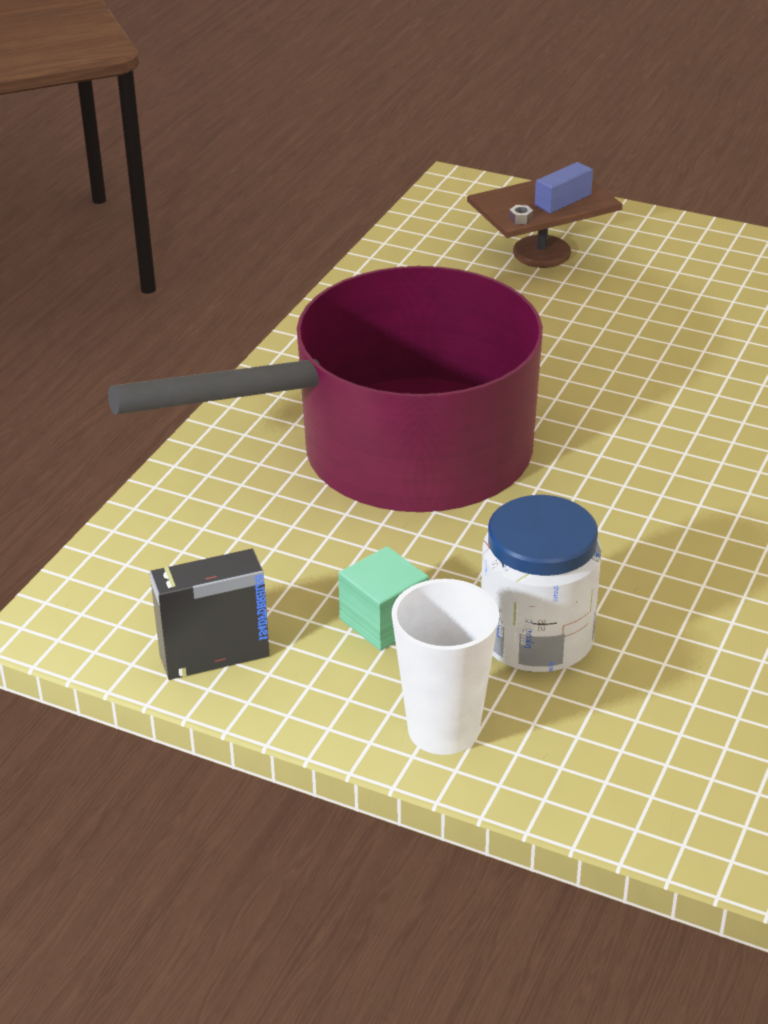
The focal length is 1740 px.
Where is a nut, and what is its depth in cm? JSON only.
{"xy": [521, 214], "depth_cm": 165.4}
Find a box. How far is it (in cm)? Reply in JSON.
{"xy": [210, 613], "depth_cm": 122.9}
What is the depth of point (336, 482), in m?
1.425
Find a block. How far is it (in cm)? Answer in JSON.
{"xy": [563, 187], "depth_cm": 166.9}
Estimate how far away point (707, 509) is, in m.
1.406
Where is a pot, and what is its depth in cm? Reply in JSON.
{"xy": [398, 354], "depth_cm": 154.0}
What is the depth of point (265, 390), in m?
1.355
